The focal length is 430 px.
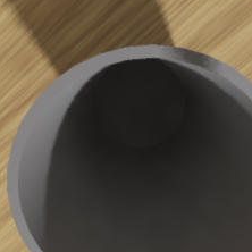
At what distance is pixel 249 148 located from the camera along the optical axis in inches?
5.31

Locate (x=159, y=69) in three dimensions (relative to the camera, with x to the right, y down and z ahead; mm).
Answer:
(17, -28, 216)

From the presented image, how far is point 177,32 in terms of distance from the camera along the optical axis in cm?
21.5

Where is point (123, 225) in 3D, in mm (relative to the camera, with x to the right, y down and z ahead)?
(-1, 37, 158)

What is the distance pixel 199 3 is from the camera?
0.211m

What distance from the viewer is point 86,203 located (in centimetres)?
15.8

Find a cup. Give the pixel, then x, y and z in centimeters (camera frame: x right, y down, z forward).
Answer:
(150, 177), at (1.1, 2.4, 19.4)

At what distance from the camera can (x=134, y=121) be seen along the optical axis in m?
0.223

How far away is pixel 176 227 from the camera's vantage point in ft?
0.505

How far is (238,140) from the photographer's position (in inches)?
5.66

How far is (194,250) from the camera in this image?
0.455 feet
